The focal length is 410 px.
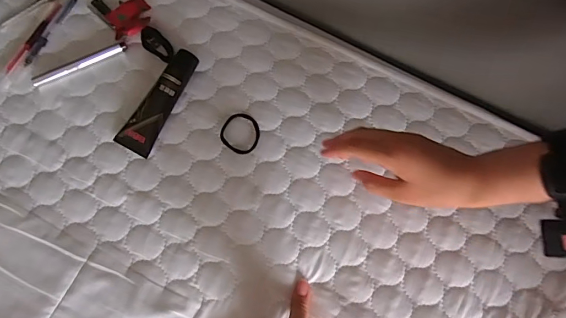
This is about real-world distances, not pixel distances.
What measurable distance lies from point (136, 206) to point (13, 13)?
1.009 feet

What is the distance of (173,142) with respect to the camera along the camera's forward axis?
18.89 inches

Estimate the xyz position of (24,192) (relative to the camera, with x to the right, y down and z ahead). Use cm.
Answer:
(-28.9, 3.7, 46.3)

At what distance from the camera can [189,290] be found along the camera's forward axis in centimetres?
43.3

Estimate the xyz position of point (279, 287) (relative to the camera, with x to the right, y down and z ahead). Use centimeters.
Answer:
(-0.4, 13.5, 43.6)

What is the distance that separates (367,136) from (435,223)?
137mm

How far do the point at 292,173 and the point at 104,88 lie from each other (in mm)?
251

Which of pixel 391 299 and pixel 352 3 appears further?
pixel 352 3

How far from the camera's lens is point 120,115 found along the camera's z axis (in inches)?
19.26

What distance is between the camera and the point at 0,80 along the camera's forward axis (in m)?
0.50

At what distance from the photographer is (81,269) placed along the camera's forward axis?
43.6 cm

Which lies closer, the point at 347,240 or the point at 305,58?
the point at 347,240

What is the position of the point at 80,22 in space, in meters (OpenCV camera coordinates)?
(-0.257, -0.173, 0.524)

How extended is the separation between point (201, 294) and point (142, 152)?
0.17 m

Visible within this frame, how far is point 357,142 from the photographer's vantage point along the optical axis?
0.39 meters

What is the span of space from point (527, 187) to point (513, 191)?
10 millimetres

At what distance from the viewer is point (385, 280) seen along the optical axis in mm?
434

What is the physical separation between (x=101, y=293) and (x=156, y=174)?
0.14 m

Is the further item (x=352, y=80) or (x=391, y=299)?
(x=352, y=80)

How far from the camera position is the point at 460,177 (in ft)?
1.14

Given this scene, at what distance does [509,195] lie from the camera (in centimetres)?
33.3
